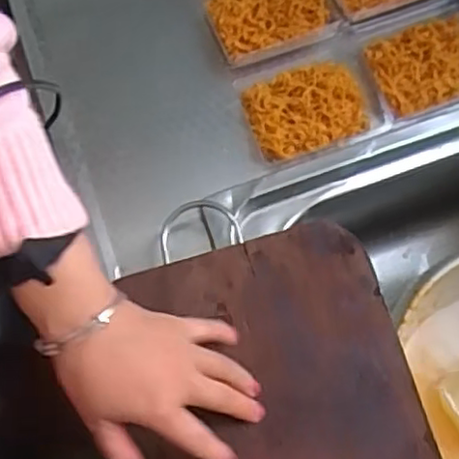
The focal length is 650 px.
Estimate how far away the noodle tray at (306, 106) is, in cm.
53.6
